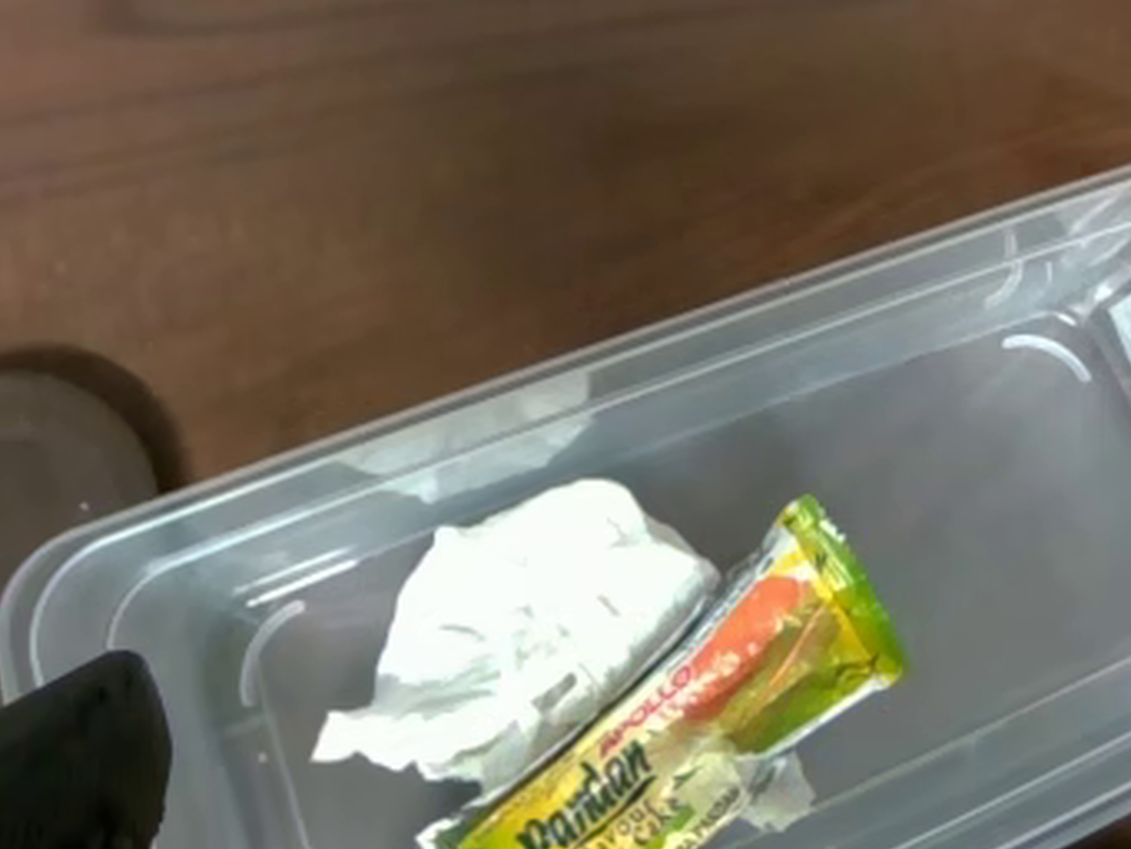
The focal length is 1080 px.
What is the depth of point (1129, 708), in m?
0.33
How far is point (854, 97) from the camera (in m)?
0.39
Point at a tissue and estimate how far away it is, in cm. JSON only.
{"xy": [525, 625], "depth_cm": 29.3}
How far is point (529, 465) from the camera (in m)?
0.32
